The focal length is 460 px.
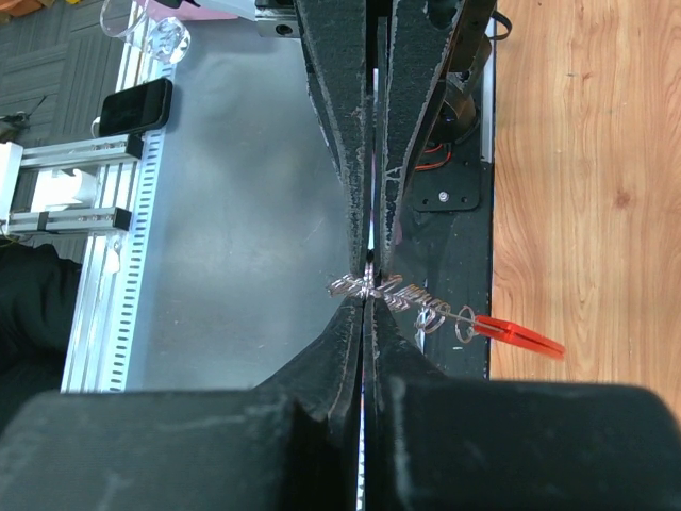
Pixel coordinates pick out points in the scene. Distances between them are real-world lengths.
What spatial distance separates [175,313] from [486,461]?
2.041 feet

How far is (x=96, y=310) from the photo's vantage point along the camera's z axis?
0.673m

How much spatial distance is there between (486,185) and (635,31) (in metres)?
0.203

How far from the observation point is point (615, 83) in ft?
1.384

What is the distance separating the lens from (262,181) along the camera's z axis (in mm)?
585

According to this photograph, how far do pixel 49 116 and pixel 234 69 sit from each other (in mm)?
2175

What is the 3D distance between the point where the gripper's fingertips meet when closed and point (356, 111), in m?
0.063

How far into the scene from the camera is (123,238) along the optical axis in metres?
0.676

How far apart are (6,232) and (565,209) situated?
82.4 cm

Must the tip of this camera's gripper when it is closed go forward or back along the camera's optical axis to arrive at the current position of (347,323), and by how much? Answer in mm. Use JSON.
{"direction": "back", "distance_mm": 32}

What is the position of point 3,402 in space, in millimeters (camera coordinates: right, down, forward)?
(-579, 254, 811)

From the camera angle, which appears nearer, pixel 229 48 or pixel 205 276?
pixel 205 276

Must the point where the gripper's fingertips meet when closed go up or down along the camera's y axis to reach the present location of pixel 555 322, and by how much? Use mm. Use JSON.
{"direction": "down", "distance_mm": 44}

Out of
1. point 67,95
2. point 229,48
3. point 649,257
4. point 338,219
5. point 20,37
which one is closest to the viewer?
point 649,257

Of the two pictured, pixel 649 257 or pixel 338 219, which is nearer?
pixel 649 257

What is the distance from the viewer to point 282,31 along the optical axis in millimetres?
164

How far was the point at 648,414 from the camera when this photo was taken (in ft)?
0.104

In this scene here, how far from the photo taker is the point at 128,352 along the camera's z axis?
630 mm

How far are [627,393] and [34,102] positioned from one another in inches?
117.32

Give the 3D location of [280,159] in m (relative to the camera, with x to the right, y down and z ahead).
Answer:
(-0.075, -0.121, 0.579)

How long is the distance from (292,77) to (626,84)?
38.6cm

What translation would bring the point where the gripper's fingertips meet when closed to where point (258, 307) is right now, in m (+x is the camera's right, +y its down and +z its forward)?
(-0.099, 0.044, 0.402)

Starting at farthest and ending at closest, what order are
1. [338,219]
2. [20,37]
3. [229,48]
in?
1. [20,37]
2. [229,48]
3. [338,219]

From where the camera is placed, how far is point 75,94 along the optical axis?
227.4 cm

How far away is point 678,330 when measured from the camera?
0.364 m

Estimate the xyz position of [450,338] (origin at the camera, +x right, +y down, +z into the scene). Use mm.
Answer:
(109, 81, 444)

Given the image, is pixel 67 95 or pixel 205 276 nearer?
pixel 205 276
